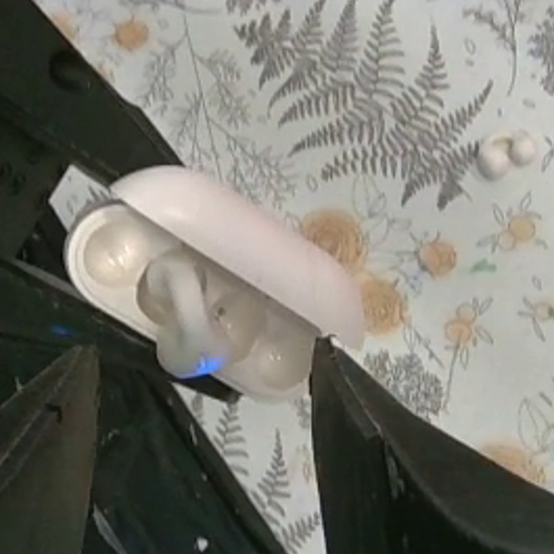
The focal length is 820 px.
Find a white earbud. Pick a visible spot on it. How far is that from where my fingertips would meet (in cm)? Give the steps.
Where the fingertips would meet: at (204, 363), depth ≈ 14.9 cm
White earbud: at (500, 153), depth ≈ 41.0 cm
Ahead = object depth − fingertip depth = 41.0 − 14.9 = 26.1 cm
Right of the fingertips ≈ 14.6 cm
Down from the fingertips ≈ -7.1 cm
Distance = √(ahead² + right² + down²) = √(26.1² + 14.6² + (-7.1)²) = 30.7 cm
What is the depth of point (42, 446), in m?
0.098
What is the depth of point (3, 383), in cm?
48.7
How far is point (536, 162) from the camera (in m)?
0.413
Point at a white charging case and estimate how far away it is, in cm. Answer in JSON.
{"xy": [162, 208], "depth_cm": 16.7}
